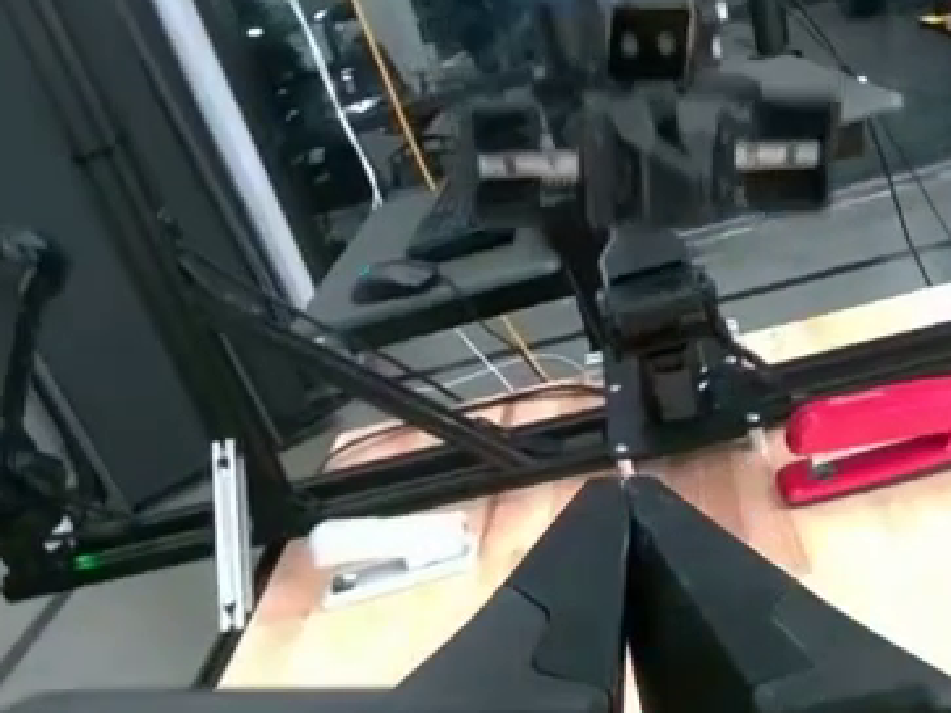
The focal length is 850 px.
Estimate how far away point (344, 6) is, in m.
3.347
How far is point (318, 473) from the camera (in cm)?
77.6
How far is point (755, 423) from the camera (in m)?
0.656
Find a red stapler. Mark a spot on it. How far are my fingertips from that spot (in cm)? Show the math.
Where the fingertips would meet: pixel (633, 508), depth ≈ 10.9 cm
Red stapler: pixel (886, 433), depth ≈ 56.2 cm
Forward = object depth - fingertip depth = 56.2 - 10.9 = 45.3 cm
Right of the fingertips ≈ 21.2 cm
Down from the fingertips ≈ 2.8 cm
Distance = √(forward² + right² + down²) = √(45.3² + 21.2² + 2.8²) = 50.1 cm
